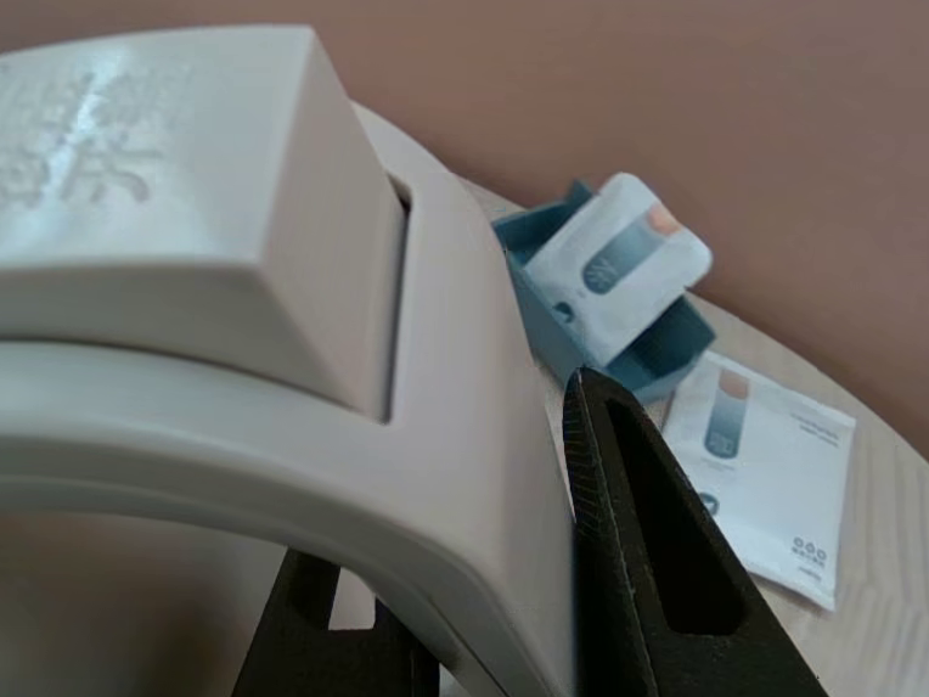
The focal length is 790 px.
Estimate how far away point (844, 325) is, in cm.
41.6
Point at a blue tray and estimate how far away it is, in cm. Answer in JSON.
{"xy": [657, 359], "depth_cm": 39.5}
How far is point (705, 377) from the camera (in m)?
0.408
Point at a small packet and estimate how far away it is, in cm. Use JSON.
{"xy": [619, 262], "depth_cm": 37.9}
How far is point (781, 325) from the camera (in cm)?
43.5
